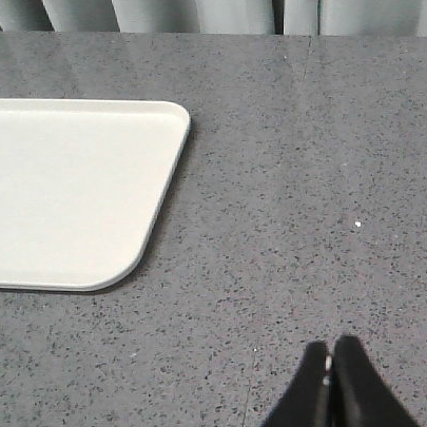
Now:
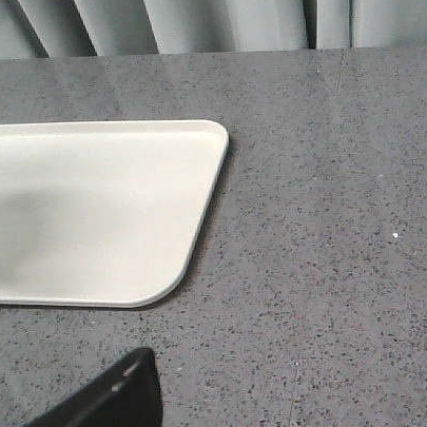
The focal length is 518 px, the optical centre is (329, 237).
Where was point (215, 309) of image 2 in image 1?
[172, 294]
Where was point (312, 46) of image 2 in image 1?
[279, 31]
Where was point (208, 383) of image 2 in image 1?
[163, 369]
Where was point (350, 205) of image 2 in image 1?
[313, 192]
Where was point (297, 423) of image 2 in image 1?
[254, 409]
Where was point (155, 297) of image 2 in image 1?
[109, 282]
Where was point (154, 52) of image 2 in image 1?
[115, 29]
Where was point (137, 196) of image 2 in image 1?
[93, 177]
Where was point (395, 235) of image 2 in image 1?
[358, 224]
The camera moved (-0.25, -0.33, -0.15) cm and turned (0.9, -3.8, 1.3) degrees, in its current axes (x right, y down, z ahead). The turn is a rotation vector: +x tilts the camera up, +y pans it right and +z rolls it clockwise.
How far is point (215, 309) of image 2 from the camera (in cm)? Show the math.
Match in image 1: (172, 294)
Lens distortion: small
Corrected for the turn = (172, 294) rotated by (-0.9, 3.8, -1.3) degrees = (210, 304)
Shift in x = 210 - 215 = -5 px, too small to triangulate
Depth ≈ 37.5 cm
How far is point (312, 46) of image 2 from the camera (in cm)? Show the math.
Match in image 1: (279, 31)
Lens distortion: small
Corrected for the turn = (279, 31) rotated by (-0.9, 3.8, -1.3) degrees = (309, 42)
Shift in y = 42 - 46 = -4 px, too small to triangulate
Depth ≈ 64.2 cm
